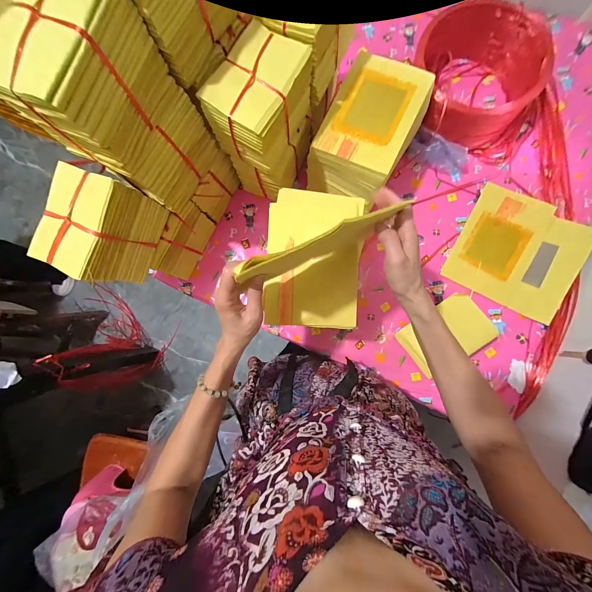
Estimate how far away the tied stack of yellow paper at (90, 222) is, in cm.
47.7
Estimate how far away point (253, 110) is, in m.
0.476
